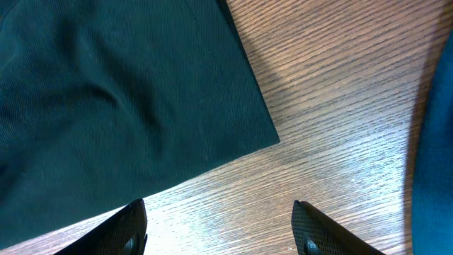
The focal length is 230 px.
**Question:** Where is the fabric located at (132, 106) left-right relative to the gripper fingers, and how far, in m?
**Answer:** left 0.060 m

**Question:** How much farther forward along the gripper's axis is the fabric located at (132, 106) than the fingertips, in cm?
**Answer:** ~6.9 cm

